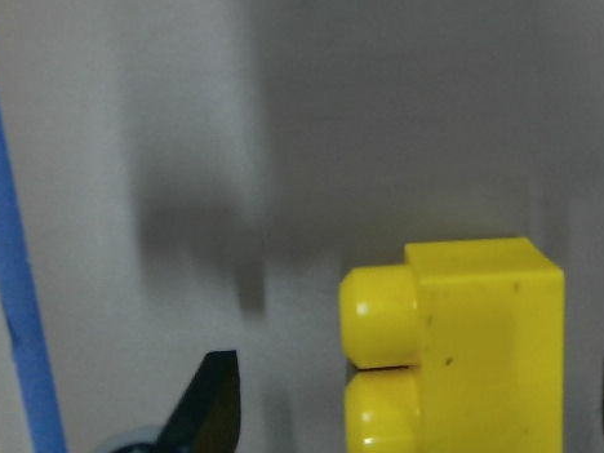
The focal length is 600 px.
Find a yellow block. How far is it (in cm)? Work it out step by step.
Position in the image: (479, 349)
Edges: (342, 345), (563, 345)
Apparent span = 563 - 342 = 221 px
True span: about 5.7 cm
Distance = focal length * true span / apparent span = 600 * 5.7 / 221 = 15.5 cm
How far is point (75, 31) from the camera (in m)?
0.163
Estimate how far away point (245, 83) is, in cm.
16.9
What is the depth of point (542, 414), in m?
0.155
